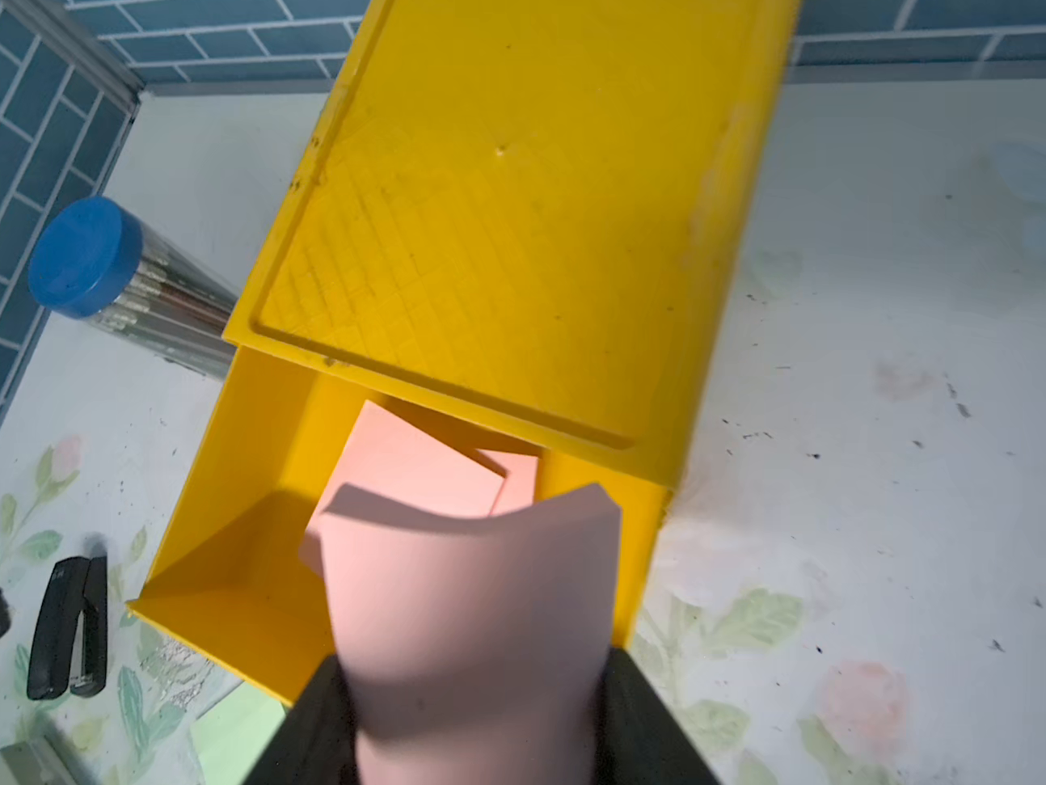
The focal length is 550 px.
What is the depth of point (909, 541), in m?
0.323
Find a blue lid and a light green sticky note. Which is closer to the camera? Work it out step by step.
Blue lid: pixel (90, 244), depth ~ 30.7 cm
Light green sticky note: pixel (235, 729), depth ~ 40.8 cm
Compare the depths: 30.7 < 40.8
Closer: blue lid
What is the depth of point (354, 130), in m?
0.247
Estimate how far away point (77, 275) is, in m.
0.303
